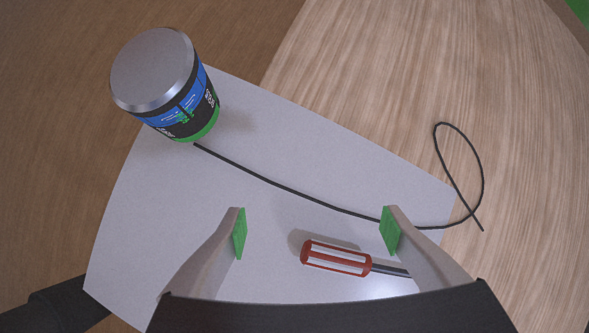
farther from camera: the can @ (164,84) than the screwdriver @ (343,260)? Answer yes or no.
No
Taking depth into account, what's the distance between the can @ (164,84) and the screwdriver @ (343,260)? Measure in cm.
21.5
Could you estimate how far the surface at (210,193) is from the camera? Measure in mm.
255
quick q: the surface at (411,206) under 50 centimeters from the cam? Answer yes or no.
Yes
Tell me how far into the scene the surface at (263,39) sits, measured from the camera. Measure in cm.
117.8
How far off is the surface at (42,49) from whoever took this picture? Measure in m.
1.059
